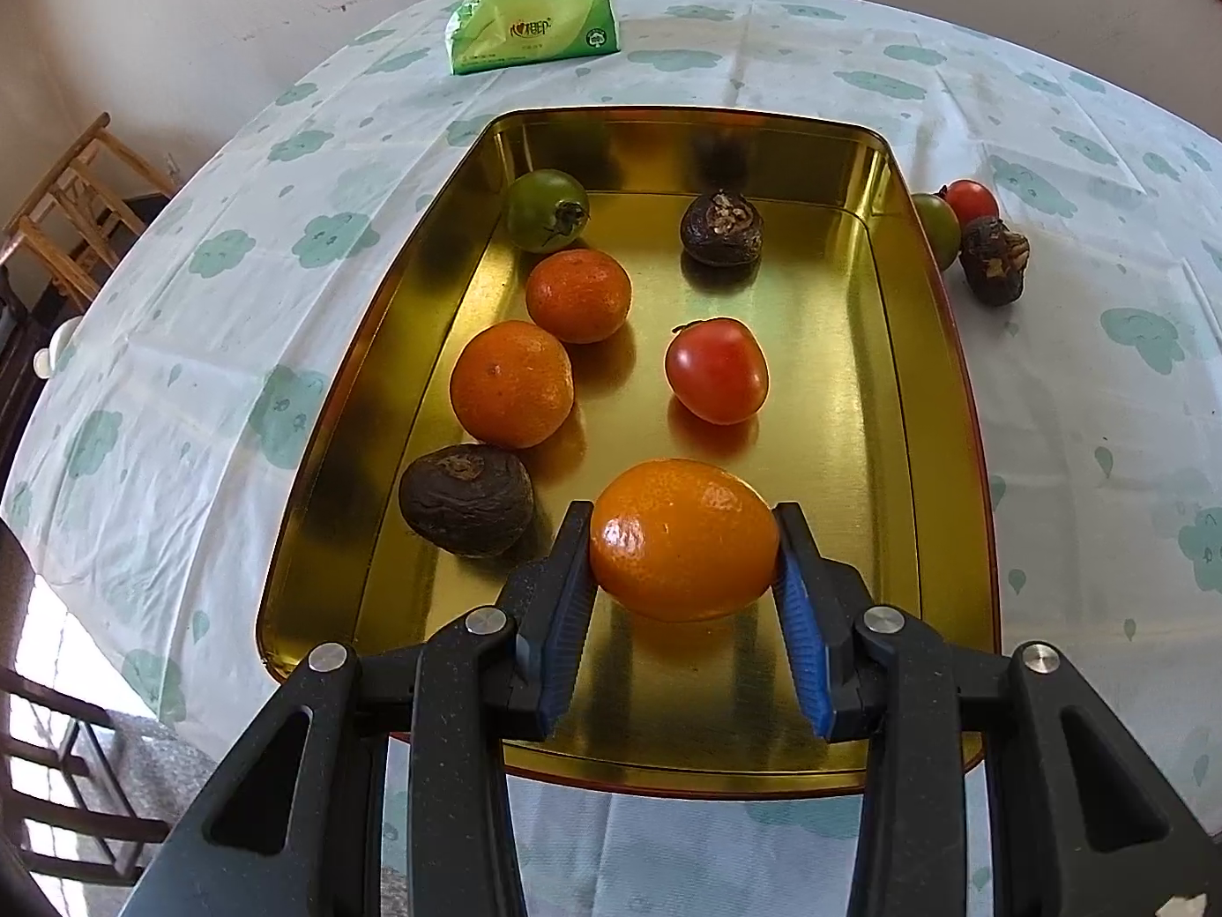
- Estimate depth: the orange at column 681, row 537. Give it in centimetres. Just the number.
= 9.7
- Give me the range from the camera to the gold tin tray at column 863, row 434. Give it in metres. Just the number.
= 0.183
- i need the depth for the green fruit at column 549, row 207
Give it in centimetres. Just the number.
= 20.6
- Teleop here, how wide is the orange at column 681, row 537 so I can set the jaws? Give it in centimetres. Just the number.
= 3.7
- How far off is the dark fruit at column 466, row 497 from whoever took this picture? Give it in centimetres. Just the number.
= 13.5
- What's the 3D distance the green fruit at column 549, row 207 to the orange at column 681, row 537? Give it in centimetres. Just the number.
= 15.6
